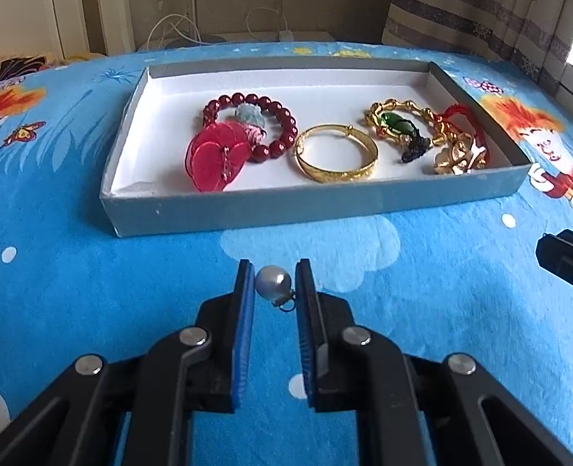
- Give me the range from the camera to the surface at column 93, row 99. Roughly is fine.
- 27 centimeters
- In this picture, how far from the camera is the grey pearl earring seen at column 273, row 284? Roughly is fine.
- 12 centimeters
- How long would a straight line from the surface at column 341, row 314 to the surface at column 320, row 283 be? Roughly is fine.
- 9 centimeters
- Quick one: the surface at column 408, row 337 or the green stone seen at column 399, row 124, which is farther out from the camera?
- the green stone seen at column 399, row 124
- I want to know how far the grey tray seen at column 309, row 205 is from the camera. Roughly is fine.
- 19 centimeters
- What's the distance from my viewpoint to the surface at column 341, row 314? Roughly is fine.
- 9 centimeters
- Order the surface at column 255, row 254 and the surface at column 3, row 46 by distance to the camera: which is closest?
- the surface at column 255, row 254
